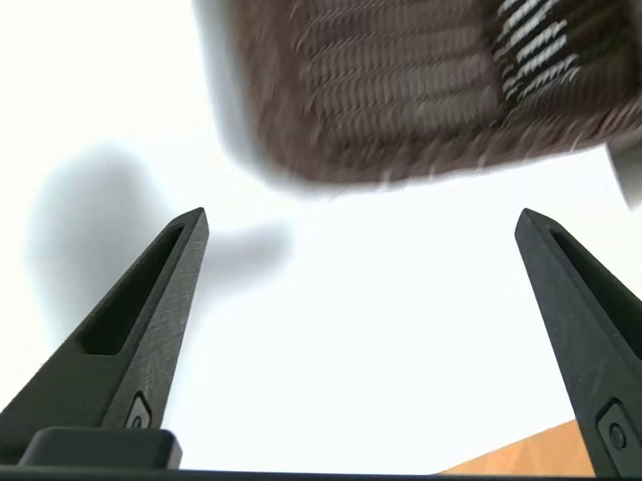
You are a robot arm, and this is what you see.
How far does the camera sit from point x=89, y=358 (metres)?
Close to 0.08 m.
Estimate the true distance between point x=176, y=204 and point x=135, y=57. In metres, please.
They're about 0.10 m apart.
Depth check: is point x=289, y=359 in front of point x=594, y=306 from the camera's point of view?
no
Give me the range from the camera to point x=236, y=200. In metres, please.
Somewhere near 0.28 m.
